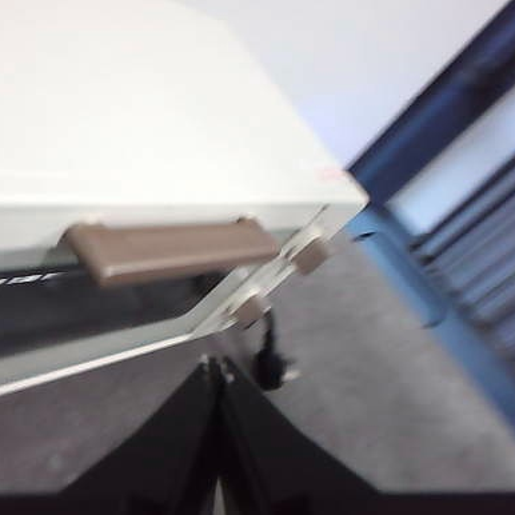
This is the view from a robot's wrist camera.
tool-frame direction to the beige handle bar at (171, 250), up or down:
down
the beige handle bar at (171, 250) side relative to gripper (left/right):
left
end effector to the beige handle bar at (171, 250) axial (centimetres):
15.8
